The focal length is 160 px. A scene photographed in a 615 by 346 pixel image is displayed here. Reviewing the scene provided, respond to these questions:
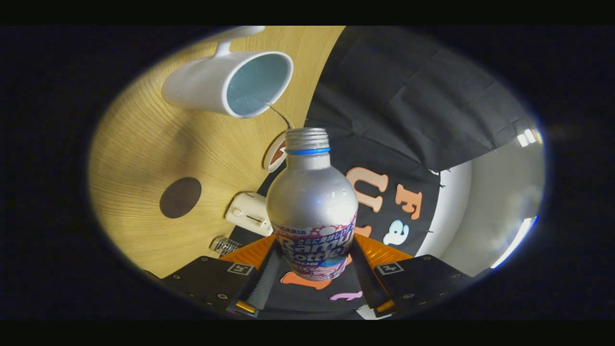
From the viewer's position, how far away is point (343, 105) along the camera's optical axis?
0.744m

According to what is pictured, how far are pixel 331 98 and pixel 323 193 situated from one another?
81.2 cm

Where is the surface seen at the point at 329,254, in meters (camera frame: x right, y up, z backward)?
(0.013, -0.065, -0.106)

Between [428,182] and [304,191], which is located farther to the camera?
[428,182]

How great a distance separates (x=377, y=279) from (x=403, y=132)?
3.061 feet

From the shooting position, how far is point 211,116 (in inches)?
5.97

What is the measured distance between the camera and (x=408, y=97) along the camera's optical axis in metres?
0.554

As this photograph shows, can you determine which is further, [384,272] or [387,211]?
[387,211]

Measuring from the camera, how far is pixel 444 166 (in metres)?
0.867

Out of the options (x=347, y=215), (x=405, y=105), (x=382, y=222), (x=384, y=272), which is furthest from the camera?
(x=382, y=222)

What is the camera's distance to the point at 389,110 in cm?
67.4

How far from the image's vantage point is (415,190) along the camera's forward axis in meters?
0.923

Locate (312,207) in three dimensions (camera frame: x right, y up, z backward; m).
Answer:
(0.000, -0.019, -0.089)

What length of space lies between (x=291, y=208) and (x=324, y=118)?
88.5 cm

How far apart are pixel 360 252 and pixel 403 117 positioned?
33.50 inches

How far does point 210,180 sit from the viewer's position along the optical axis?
0.238 m

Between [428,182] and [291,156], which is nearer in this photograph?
[291,156]

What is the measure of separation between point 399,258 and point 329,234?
2.22 inches

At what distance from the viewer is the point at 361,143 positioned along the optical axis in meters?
0.899

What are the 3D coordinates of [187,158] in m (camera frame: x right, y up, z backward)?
(-0.157, 0.030, -0.150)

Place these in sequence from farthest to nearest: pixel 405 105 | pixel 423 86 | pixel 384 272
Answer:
pixel 405 105, pixel 423 86, pixel 384 272

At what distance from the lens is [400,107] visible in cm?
63.3

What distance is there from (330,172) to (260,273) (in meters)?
0.088
